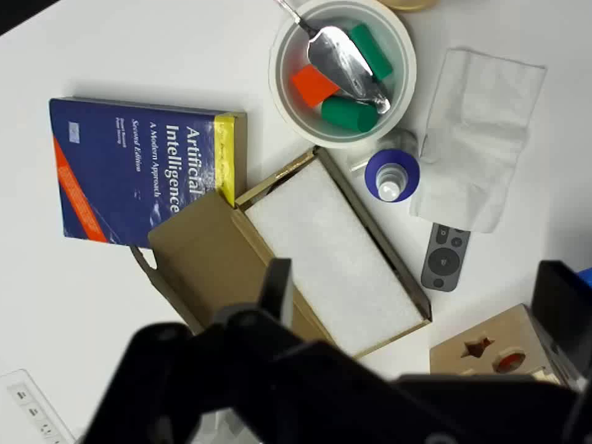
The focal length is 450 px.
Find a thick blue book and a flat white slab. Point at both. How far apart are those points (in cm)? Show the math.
Thick blue book: at (125, 163), depth ~ 56.7 cm
Flat white slab: at (332, 253), depth ~ 55.5 cm
Gap across the image ~ 28.2 cm
Depth gap = 56.7 - 55.5 = 1.2 cm
Distance = sqrt(gap across the image**2 + depth gap**2) = sqrt(28.2**2 + 1.2**2) = 28.2 cm
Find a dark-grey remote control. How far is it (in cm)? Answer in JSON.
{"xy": [445, 259], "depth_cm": 57.0}
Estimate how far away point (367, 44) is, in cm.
47.6
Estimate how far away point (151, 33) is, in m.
0.545
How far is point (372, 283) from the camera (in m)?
0.558
